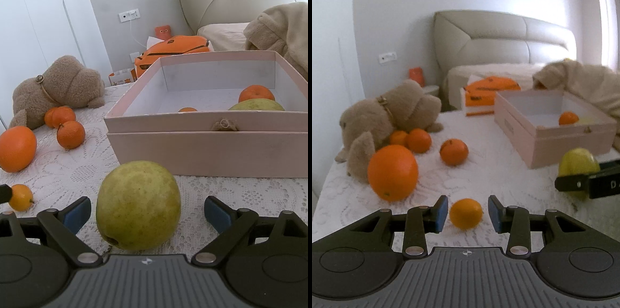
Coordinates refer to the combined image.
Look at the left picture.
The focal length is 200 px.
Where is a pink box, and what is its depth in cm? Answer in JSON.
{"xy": [217, 148], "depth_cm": 15.2}
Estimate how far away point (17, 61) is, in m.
0.656
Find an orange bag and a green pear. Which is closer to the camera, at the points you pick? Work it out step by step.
Orange bag: at (171, 49), depth: about 33.5 cm
Green pear: at (138, 205), depth: about 10.2 cm
Comparison: 10.2 < 33.5
Answer: green pear
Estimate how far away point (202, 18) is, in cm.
112.5
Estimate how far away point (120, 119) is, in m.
0.168
